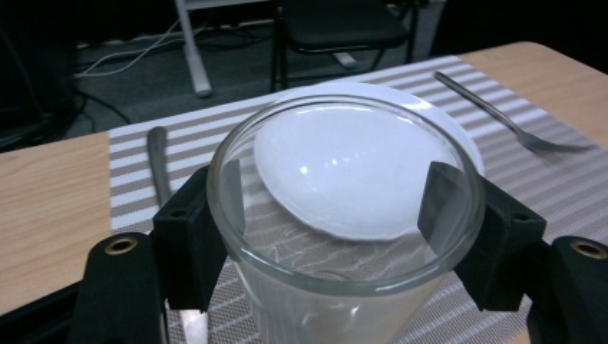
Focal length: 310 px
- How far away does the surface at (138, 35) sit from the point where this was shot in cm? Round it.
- Roughly 172 centimetres.
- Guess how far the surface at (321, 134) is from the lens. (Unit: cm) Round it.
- Roughly 12 centimetres from the viewpoint.
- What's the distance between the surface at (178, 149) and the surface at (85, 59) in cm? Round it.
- About 178 centimetres, straight-line.
